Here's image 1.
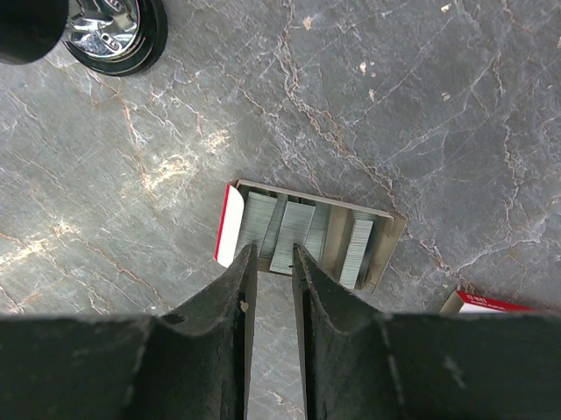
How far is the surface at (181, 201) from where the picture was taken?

0.151 m

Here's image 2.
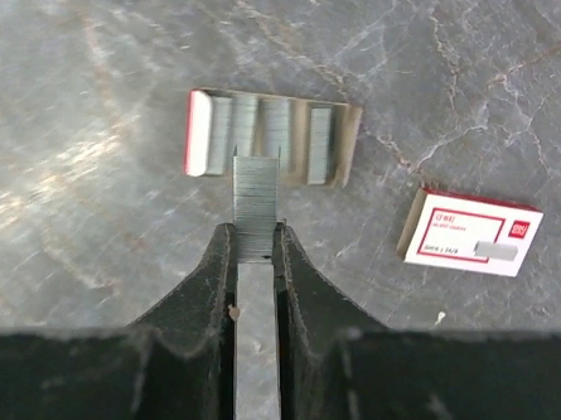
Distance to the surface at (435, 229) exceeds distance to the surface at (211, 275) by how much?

0.149 m

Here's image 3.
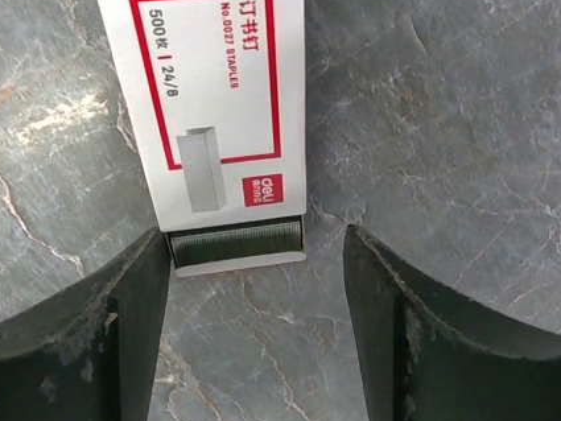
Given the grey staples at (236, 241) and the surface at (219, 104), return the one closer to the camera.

the surface at (219, 104)

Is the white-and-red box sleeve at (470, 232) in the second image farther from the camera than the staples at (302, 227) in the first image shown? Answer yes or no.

yes

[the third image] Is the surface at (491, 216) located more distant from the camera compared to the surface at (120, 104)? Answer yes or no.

yes

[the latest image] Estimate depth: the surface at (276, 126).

0.115 m

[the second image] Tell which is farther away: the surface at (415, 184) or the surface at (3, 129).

the surface at (415, 184)

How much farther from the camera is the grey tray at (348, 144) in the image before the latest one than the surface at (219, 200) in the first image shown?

0.082 m

